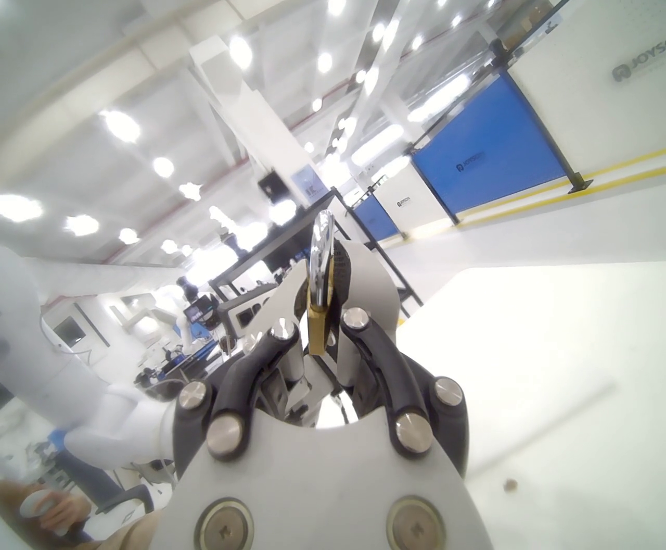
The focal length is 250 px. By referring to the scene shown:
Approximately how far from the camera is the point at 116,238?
4.997 m

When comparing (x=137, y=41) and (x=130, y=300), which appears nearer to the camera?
(x=137, y=41)

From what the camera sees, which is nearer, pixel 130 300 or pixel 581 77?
pixel 581 77

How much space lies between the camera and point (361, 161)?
6.461m

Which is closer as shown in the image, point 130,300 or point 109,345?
point 109,345

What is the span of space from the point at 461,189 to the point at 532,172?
2.554 feet

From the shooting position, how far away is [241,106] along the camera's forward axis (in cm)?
358.1

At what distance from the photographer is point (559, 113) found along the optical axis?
1.610m

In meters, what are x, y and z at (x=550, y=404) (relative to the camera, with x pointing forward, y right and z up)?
(0.256, 0.245, -0.155)

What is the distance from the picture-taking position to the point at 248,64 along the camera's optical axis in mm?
3726

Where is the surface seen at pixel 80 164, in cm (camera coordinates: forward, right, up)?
(329.0, -348.7, 139.8)

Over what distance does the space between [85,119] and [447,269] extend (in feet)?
14.545

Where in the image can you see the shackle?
(323, 246)

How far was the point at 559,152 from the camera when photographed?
1.776 meters

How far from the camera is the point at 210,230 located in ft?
20.488

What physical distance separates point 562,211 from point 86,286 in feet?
23.371

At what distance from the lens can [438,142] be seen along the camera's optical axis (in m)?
2.595

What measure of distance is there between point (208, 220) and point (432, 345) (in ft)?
21.421
